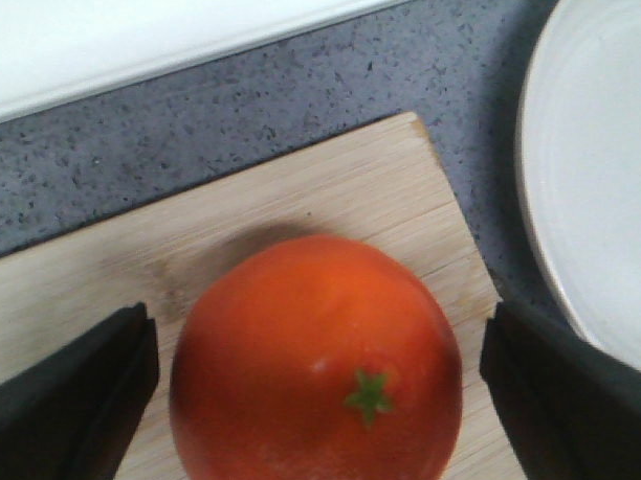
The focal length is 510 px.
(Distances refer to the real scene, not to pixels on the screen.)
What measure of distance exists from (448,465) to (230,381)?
0.312ft

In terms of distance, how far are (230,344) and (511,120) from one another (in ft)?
0.493

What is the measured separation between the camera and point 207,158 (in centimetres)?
17.3

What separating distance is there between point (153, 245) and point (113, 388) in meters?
0.066

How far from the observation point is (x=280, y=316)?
0.341 ft

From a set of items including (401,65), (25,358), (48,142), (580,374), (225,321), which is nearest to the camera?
(580,374)

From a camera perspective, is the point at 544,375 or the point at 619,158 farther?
the point at 619,158

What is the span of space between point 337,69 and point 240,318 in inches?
4.51

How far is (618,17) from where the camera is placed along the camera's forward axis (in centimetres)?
20.7

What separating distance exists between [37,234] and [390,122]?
0.386 feet

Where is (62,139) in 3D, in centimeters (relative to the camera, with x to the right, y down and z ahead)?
(-8.3, -3.2, 16.5)

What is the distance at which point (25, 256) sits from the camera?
145mm

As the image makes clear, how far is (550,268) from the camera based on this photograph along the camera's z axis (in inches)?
6.67

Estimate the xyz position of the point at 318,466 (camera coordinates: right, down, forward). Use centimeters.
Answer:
(0.0, 4.1, 9.5)

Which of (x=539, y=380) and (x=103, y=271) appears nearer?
(x=539, y=380)

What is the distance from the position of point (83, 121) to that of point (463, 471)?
0.164m

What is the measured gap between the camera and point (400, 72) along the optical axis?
0.629 feet

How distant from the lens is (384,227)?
0.168m

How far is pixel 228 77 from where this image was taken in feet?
0.583

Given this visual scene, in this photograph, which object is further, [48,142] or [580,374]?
[48,142]

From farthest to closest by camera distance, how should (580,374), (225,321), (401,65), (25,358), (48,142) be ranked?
(401,65) > (48,142) > (25,358) > (225,321) > (580,374)

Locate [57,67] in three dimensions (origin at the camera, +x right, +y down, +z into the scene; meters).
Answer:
(-0.084, -0.055, 0.162)

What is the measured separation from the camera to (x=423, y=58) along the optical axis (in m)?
0.195
